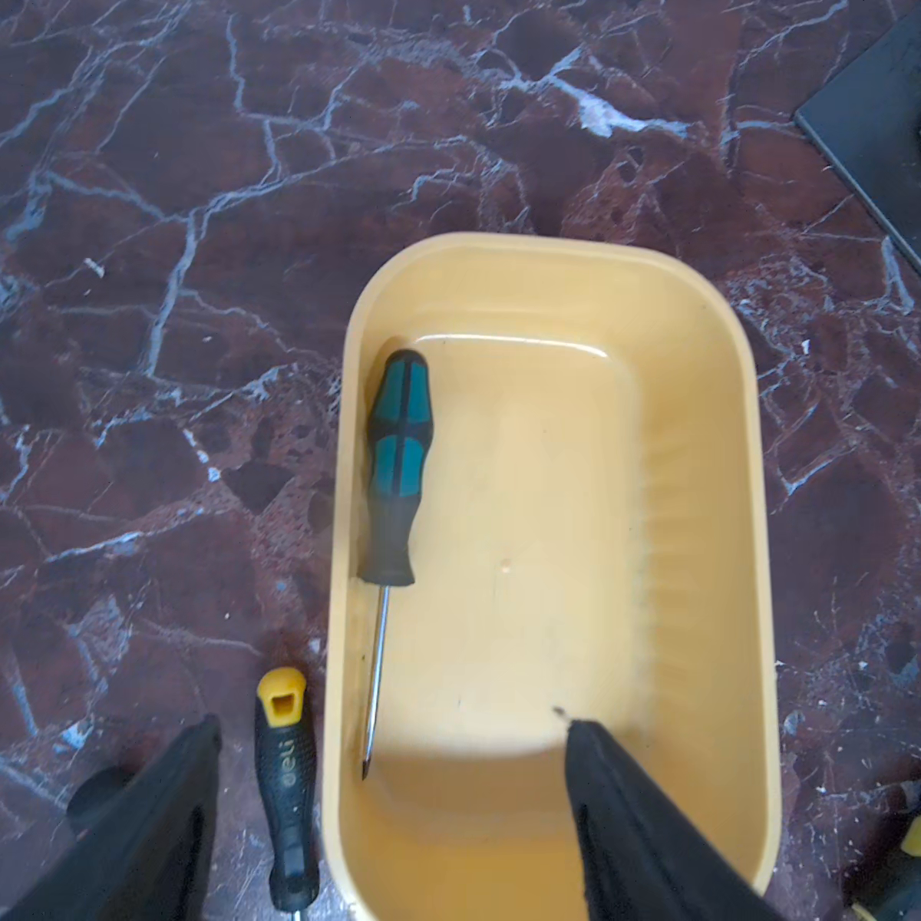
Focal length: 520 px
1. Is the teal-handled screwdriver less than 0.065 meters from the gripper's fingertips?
nope
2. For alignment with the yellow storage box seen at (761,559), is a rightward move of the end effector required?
yep
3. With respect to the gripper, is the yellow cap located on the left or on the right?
left
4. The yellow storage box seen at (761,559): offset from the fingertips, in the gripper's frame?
right: 0.141 meters, then down: 0.033 meters, then forward: 0.096 meters
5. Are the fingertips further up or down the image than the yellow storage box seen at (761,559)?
down
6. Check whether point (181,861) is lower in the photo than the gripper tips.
yep
